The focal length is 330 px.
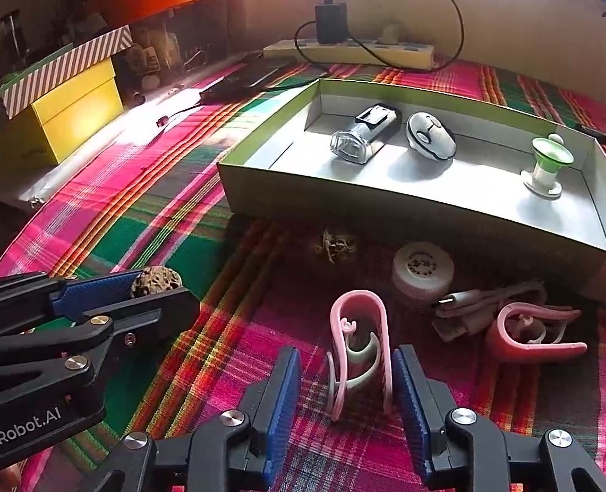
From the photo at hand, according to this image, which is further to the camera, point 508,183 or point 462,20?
point 462,20

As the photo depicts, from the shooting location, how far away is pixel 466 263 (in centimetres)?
14.5

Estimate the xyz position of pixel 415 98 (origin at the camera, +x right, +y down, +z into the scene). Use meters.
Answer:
(0.086, -0.120, 0.233)

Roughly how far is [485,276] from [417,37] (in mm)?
492

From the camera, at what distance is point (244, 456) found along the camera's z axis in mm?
66

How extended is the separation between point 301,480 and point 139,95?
1.765 ft

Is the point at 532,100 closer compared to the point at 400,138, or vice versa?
the point at 400,138

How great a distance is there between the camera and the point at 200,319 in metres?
0.15

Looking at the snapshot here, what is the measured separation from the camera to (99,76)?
14.03 inches

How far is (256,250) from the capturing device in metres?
0.17

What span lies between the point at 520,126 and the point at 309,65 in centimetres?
32.3

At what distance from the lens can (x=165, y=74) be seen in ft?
1.55

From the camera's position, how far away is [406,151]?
0.22 meters

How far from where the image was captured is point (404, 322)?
0.436ft

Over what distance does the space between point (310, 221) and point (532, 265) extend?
0.11 m

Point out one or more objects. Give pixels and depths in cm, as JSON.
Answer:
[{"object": "pink clip", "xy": [358, 342], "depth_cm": 12.0}, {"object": "white mouse", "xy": [430, 135], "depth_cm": 20.5}, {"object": "small flashlight", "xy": [364, 135], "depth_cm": 20.7}, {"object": "power strip", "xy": [351, 53], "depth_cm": 40.8}, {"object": "shallow green-edged box", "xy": [399, 198], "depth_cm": 13.6}, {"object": "white round cap", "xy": [423, 267], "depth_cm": 12.9}]

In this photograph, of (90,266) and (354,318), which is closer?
(354,318)

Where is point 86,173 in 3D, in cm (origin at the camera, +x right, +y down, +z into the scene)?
(-23.6, -8.3, 29.2)
